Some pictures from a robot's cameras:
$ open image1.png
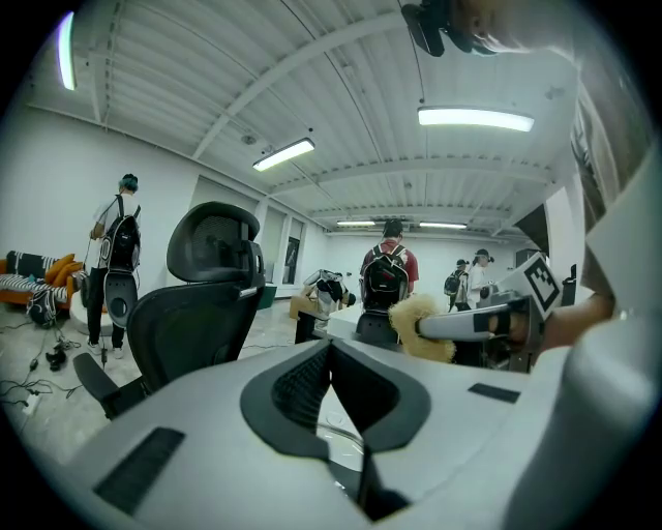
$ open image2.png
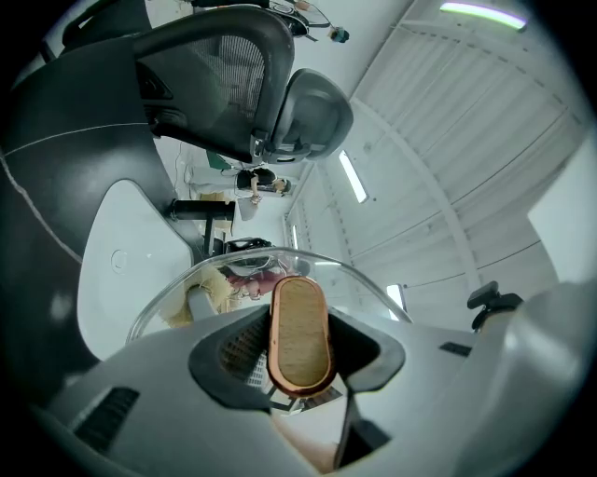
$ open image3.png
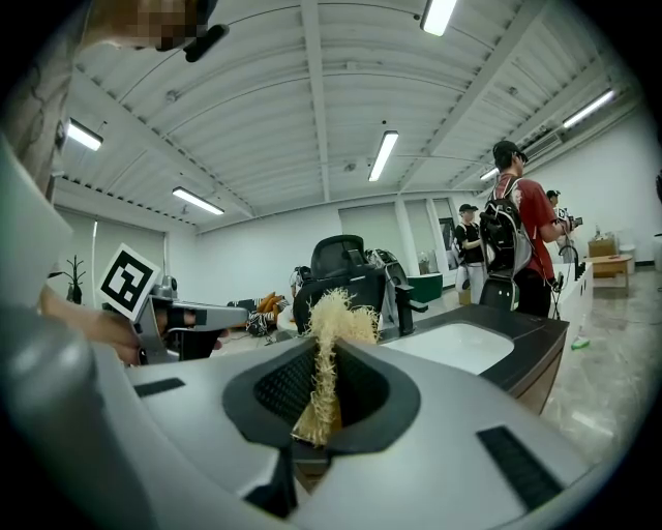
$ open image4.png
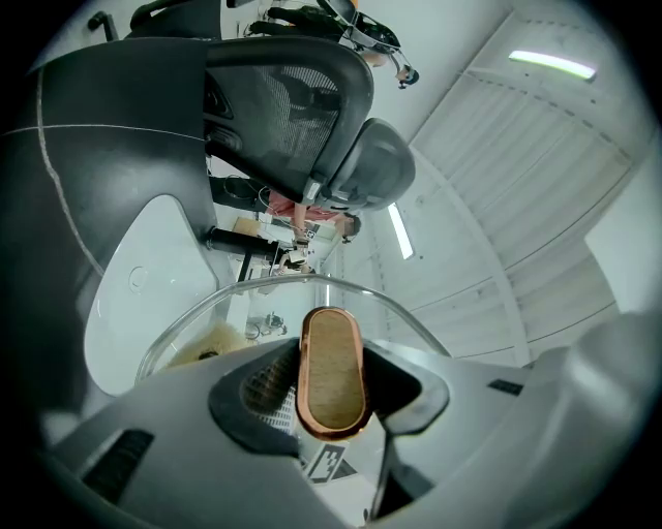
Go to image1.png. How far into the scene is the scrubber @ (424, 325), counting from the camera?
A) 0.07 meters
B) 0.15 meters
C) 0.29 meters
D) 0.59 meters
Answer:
B) 0.15 meters
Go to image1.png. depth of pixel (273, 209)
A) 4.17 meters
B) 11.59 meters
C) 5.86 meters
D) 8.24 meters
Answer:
A) 4.17 meters
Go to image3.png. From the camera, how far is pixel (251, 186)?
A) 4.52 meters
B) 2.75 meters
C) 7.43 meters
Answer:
B) 2.75 meters
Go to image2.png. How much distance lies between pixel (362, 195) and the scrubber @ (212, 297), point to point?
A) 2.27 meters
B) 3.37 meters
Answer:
A) 2.27 meters
